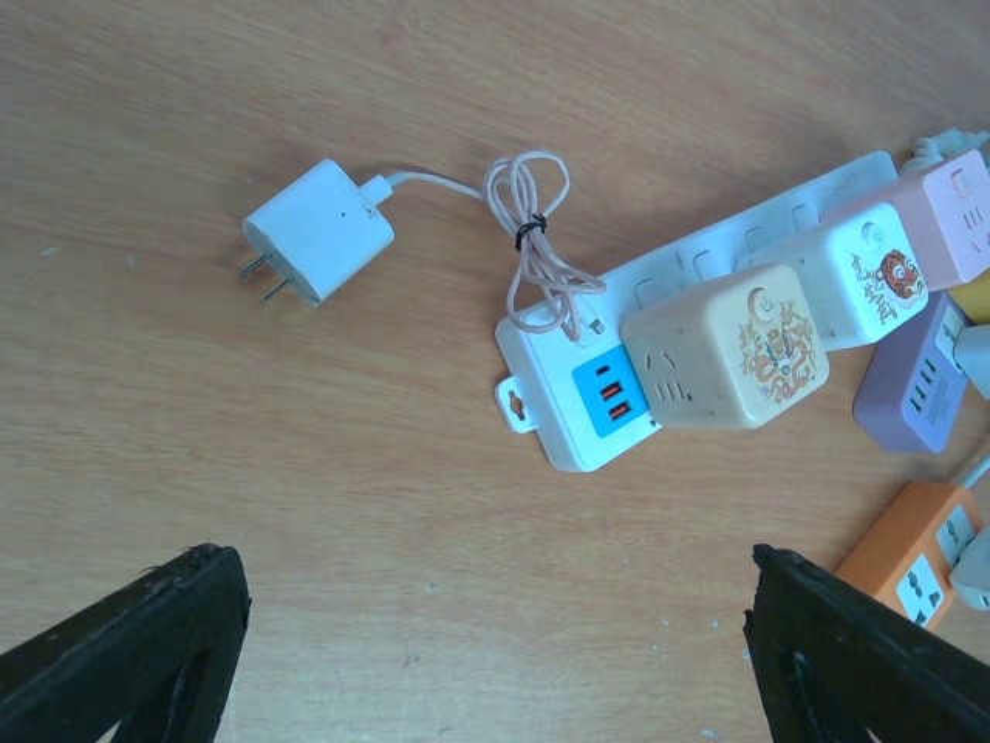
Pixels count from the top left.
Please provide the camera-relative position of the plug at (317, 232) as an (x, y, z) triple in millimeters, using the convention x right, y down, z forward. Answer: (-67, -52, 234)
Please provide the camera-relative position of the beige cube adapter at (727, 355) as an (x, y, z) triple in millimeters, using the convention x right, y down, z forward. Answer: (91, -5, 232)
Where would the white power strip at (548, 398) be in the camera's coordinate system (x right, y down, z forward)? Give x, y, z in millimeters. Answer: (26, 14, 266)
